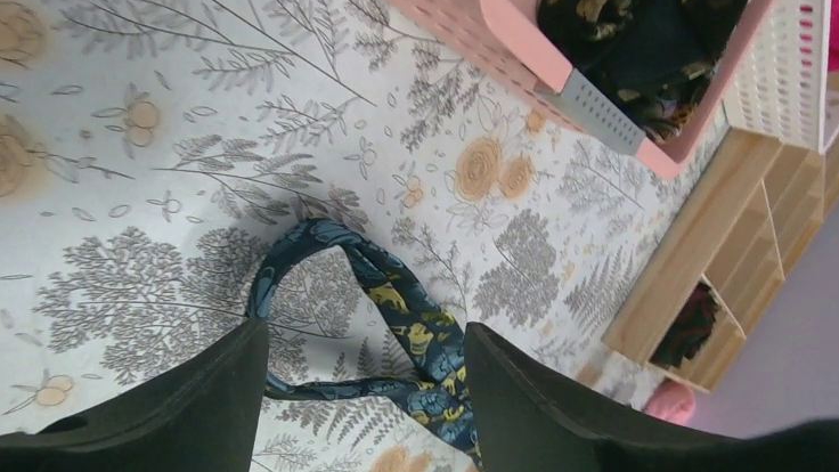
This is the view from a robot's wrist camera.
For the pink basket at column 478, row 19, what's the left/right correction for the gripper?
Answer: 3.3 cm to the right, approximately.
how far forward along the tool axis is the fabric at column 643, row 37 relative to the finger tips
Answer: It's 18.7 cm.
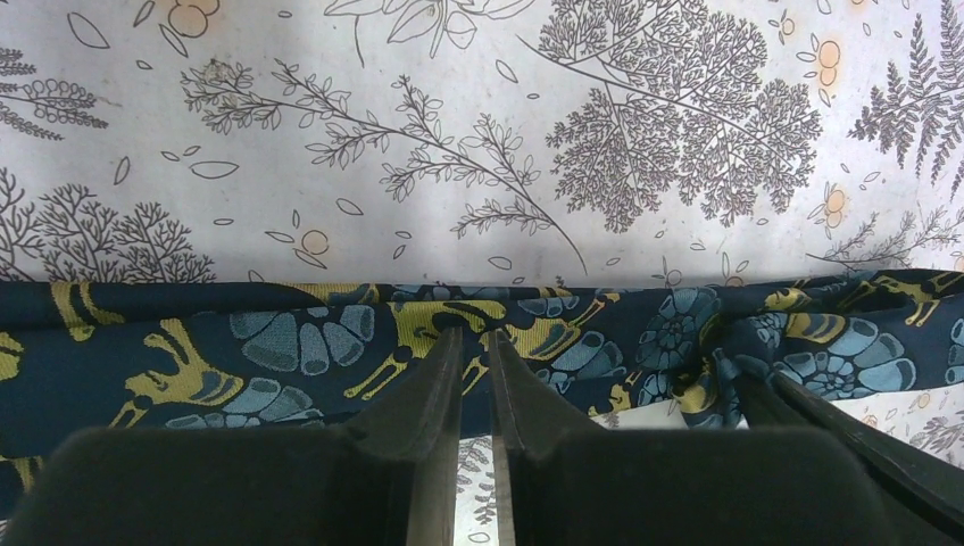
For the fabric at column 146, row 355, what's the left/right correction for the gripper?
Answer: 8.3 cm to the left, approximately.
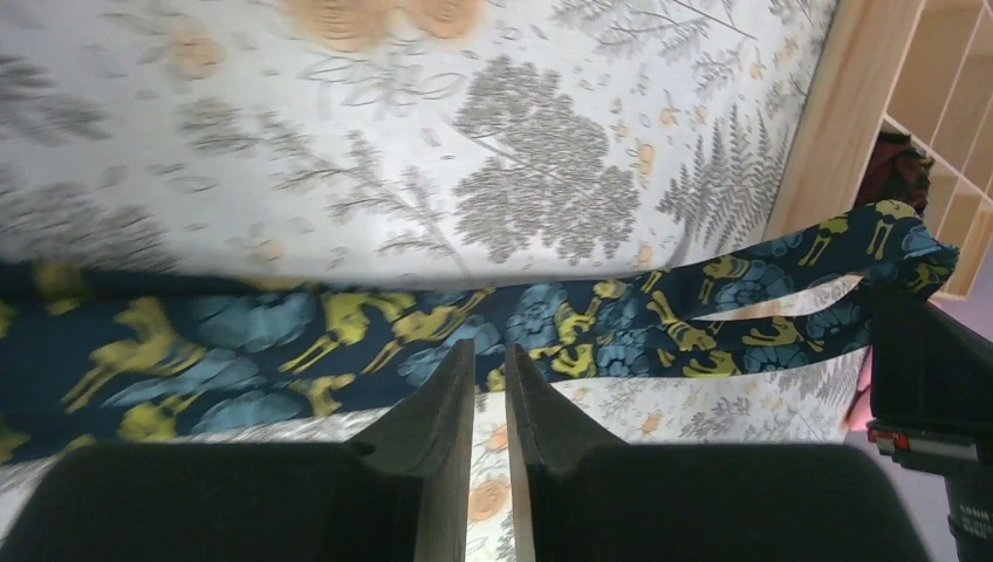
For the fabric at column 170, row 356, what's the left/right correction for the gripper?
Answer: 10.3 cm to the left, approximately.
